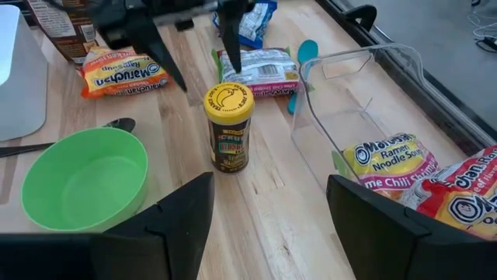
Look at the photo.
1. 4in wide hole, the jar pass or not
Yes.
2. please estimate depth for the jar
Answer in inches. Digits only.
9.8
